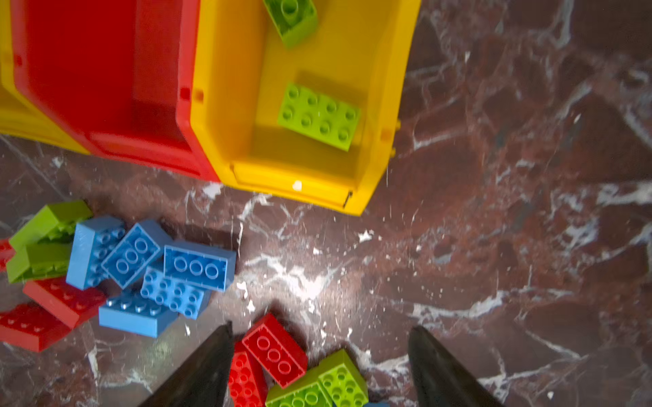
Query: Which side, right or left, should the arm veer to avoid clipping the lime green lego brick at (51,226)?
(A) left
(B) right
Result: (B)
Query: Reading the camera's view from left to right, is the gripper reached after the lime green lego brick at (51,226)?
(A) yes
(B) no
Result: (A)
